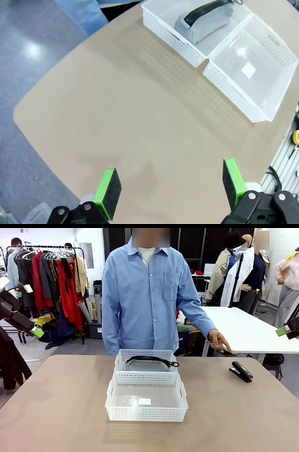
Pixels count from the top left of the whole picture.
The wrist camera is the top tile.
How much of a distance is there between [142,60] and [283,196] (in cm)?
43.2

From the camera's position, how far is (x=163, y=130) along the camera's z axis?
0.43 m

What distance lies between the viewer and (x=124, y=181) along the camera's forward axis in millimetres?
387

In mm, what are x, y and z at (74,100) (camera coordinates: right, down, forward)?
(-175, -26, 417)

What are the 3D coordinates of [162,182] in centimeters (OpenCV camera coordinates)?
(2.9, 15.6, 39.6)

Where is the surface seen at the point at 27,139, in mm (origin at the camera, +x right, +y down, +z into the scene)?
(-287, 62, 380)

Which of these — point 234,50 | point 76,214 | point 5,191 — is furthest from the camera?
point 5,191

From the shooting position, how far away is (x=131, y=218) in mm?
368

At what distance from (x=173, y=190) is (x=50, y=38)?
1618 millimetres

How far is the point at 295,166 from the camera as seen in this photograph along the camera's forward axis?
591 mm

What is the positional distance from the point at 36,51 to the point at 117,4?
3.993 ft

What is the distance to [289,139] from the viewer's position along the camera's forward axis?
617 mm

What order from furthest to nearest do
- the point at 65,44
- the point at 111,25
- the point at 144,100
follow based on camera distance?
the point at 65,44 → the point at 111,25 → the point at 144,100

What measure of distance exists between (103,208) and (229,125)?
41.4 centimetres

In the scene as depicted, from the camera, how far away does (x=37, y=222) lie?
1.04 m

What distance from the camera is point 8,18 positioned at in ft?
4.75

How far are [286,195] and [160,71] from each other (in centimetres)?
41.1

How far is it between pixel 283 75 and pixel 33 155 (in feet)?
4.92

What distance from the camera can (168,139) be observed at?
423 mm

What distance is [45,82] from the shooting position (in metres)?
0.42

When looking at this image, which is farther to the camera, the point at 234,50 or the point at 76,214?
the point at 234,50

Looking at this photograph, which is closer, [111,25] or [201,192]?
[201,192]

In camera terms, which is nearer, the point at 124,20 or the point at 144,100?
the point at 144,100
